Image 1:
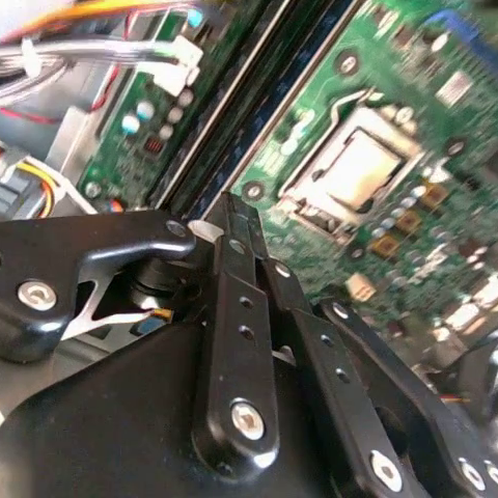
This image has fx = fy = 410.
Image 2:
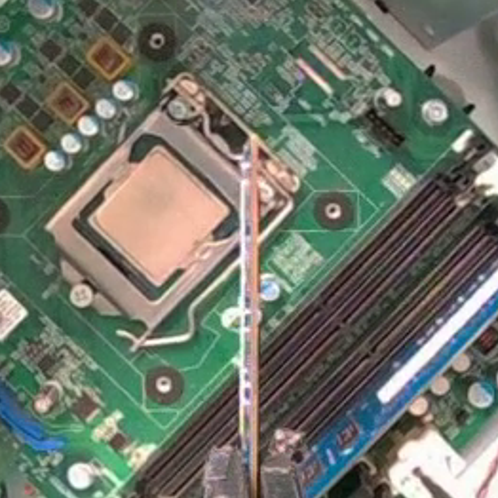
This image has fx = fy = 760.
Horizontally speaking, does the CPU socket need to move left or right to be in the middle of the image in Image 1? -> left
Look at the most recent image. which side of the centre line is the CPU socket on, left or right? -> left
